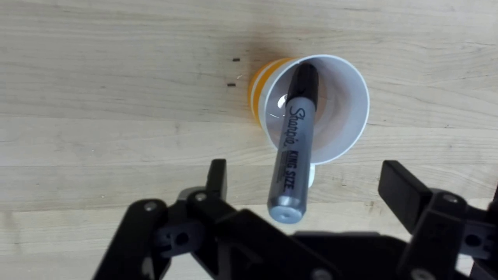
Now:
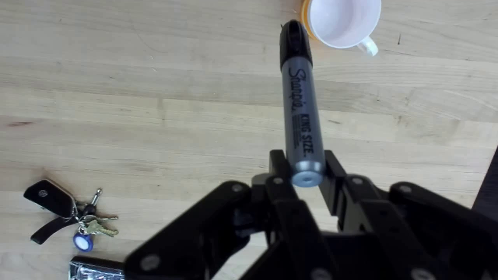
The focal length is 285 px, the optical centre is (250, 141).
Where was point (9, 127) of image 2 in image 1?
out of view
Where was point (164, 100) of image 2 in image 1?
[16, 215]
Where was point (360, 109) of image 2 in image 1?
[321, 199]
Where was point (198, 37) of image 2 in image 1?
[66, 116]
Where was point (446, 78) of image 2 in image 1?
[423, 151]
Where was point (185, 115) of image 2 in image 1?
[56, 233]
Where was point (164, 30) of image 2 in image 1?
[2, 108]
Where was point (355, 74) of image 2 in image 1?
hidden
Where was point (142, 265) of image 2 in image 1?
on the gripper
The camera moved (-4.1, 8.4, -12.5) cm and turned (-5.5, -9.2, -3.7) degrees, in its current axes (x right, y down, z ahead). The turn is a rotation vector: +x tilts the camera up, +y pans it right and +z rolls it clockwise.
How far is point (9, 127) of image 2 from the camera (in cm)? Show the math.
Match in image 1: out of view, so can't triangulate
Depth ≈ 42.1 cm
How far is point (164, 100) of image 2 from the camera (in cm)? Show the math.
Match in image 1: (16, 215)
Lens distortion: small
Corrected for the turn = (16, 215) rotated by (5.5, 9.2, 3.7) degrees = (84, 168)
Parallax in x = 84 - 164 = -80 px
Pixels from centre = 84 - 250 = -166 px
Depth = (focal length * move right - pixels from centre * move ahead) / parallax = (285 * (-4.1) - (-166) * (-12.5)) / (-80) = (-1168.5 - 2075) / (-80) = -3243.5 / (-80) = 40.5 cm
